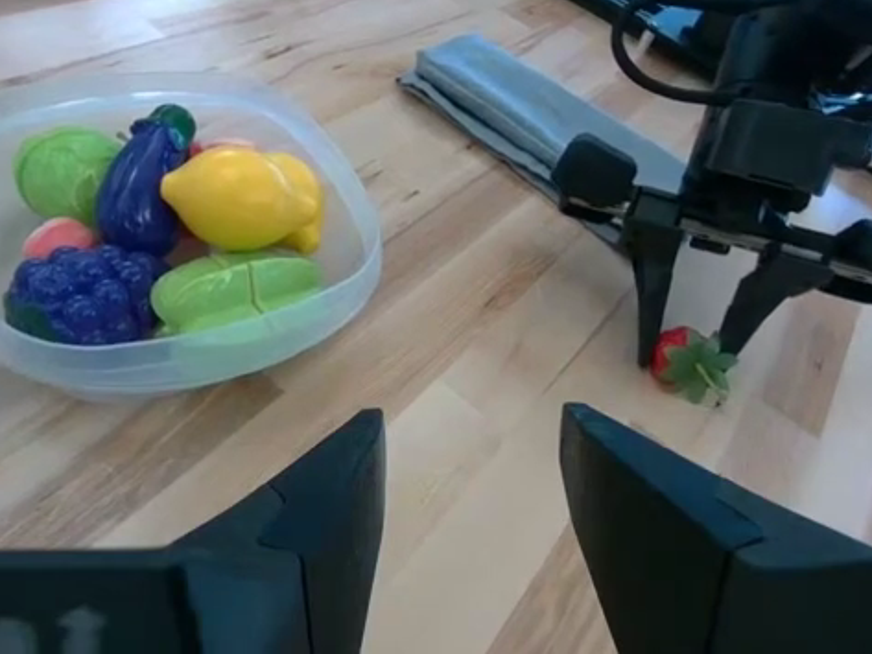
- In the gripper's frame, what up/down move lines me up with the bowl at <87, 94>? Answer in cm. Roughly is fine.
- 6 centimeters up
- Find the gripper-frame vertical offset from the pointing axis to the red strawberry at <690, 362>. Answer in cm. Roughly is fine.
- 7 centimeters down
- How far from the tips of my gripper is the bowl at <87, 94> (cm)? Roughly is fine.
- 28 centimeters
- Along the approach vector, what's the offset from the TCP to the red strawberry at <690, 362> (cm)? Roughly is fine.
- 19 centimeters
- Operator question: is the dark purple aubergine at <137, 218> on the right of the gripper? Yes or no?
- no
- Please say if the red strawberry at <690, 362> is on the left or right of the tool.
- right
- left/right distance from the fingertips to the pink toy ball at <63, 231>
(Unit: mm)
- 155 millimeters left
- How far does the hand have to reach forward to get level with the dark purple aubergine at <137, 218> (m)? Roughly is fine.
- 0.15 meters
